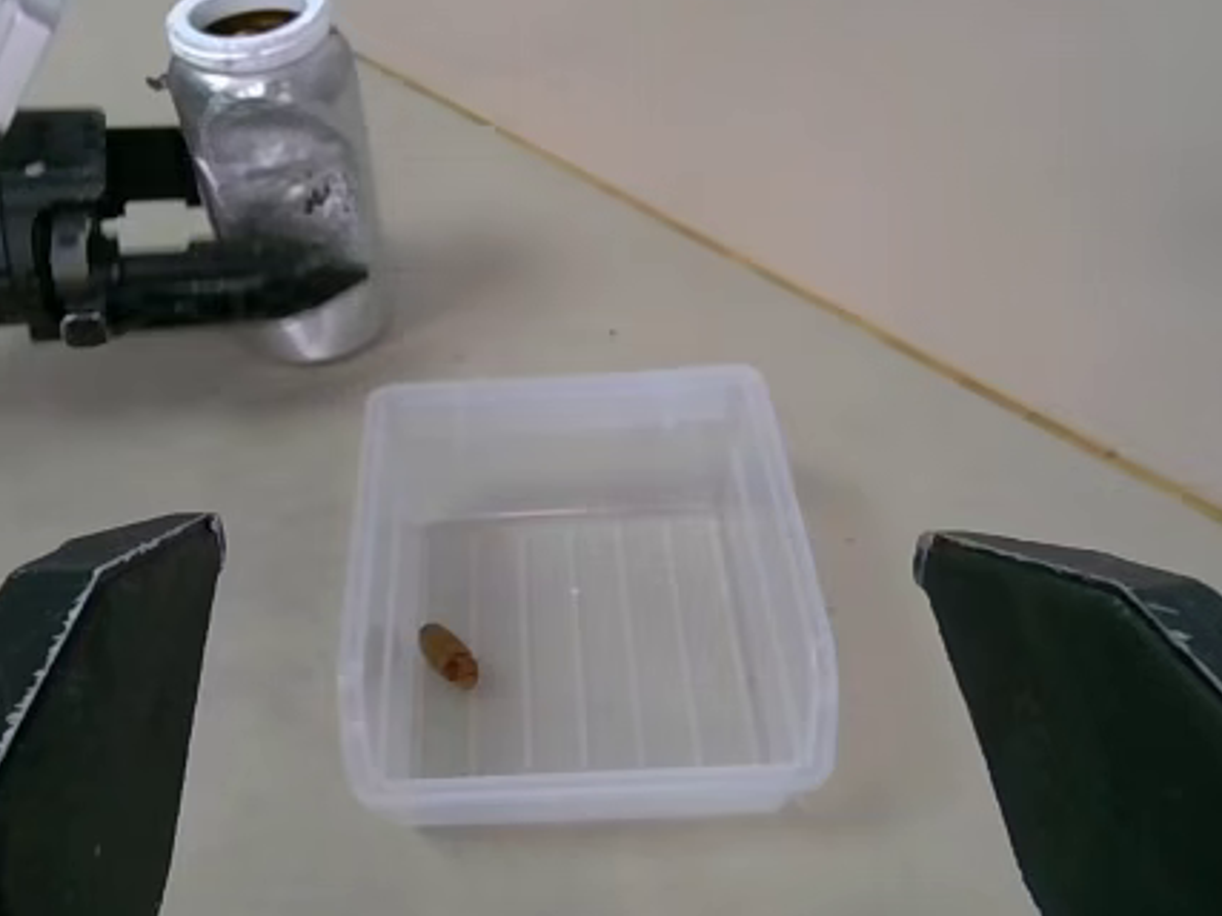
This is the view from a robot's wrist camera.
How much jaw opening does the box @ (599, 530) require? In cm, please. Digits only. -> 11.0
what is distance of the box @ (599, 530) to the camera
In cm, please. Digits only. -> 30.5
